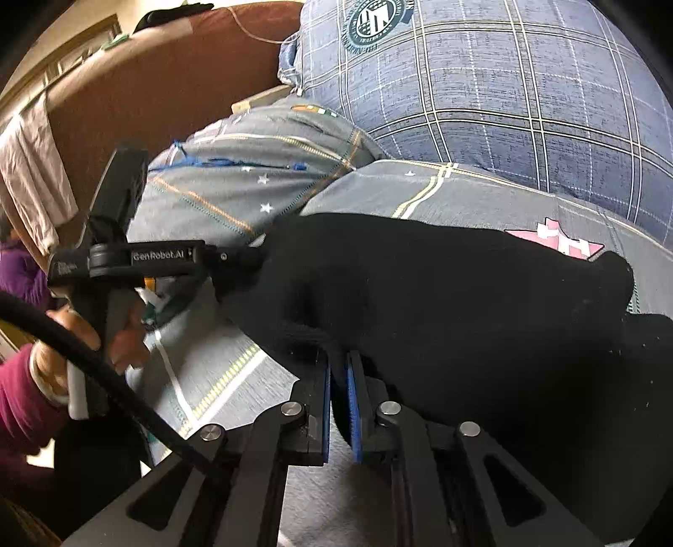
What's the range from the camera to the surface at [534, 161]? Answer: about 23.2 cm
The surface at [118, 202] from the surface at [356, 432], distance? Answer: about 19.4 cm
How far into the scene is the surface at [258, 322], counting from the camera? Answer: about 16.1 cm
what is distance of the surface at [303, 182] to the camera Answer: about 34.2 cm
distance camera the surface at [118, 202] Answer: about 12.5 cm
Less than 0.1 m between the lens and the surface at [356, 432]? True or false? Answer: true
